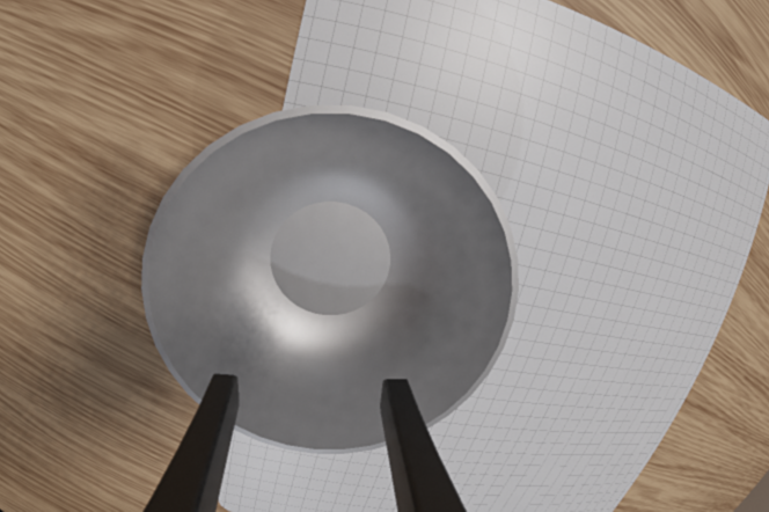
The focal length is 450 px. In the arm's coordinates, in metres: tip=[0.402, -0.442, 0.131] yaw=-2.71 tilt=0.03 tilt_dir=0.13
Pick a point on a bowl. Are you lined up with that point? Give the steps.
Bowl: pixel (330, 275)
Spot straight below the gripper: (319, 254)
Gap right in the image ≈ 0.006 m
Gap up in the image ≈ -0.011 m
Image right, in the arm's axes = (cos(yaw), sin(yaw)) = (cos(-2.71), sin(-2.71)) = (-0.908, -0.418)
Image up, in the arm's axes = (-sin(yaw), cos(yaw)) = (0.418, -0.908)
Move = gap right * image right + gap up * image up = 0.006 * (-0.908, -0.418) + (-0.011) * (0.418, -0.908) = (-0.010, 0.007) m
Target = tip + move = (0.402, -0.442) + (-0.010, 0.007) = (0.392, -0.435) m
Distance to move = sqrt((-0.010)^2 + 0.007^2) = 0.012 m
Lined up (within 0.02 m)? 0.012 < 0.02, so yes
